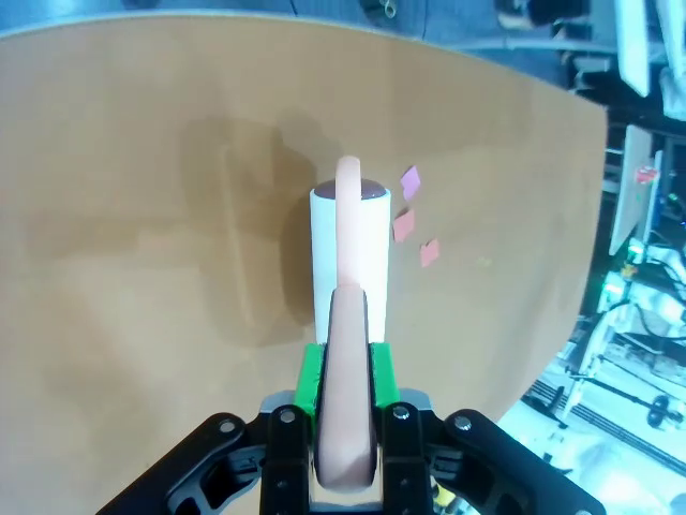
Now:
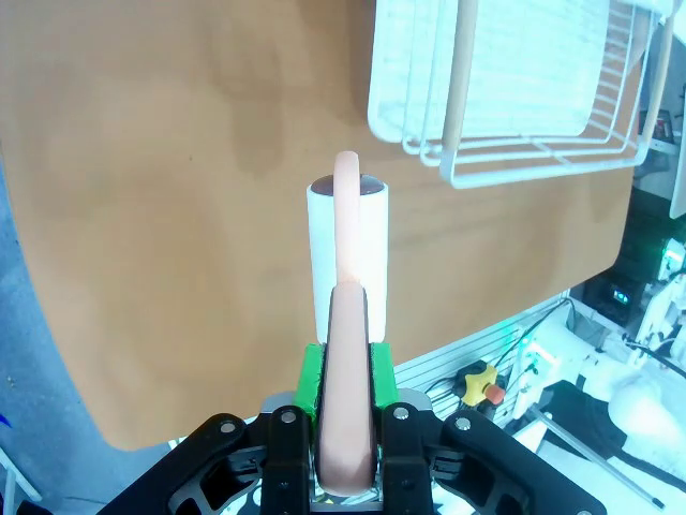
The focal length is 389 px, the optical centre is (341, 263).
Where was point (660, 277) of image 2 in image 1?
[600, 310]
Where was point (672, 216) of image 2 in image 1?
[611, 252]
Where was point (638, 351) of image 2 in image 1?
[580, 381]
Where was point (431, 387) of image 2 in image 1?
hidden
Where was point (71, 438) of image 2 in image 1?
out of view
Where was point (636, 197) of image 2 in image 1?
hidden
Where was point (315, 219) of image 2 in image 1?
moved
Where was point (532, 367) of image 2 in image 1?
hidden
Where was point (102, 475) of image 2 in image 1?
out of view
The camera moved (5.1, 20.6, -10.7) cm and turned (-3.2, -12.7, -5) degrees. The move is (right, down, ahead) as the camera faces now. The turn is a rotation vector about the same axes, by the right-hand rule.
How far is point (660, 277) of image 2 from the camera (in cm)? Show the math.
Same point in image 1: (600, 310)
Lens distortion: too large to triangulate
Estimated depth ≈ 142.3 cm
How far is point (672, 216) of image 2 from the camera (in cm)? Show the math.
Same point in image 1: (611, 252)
Lens distortion: too large to triangulate
Estimated depth ≈ 124.7 cm
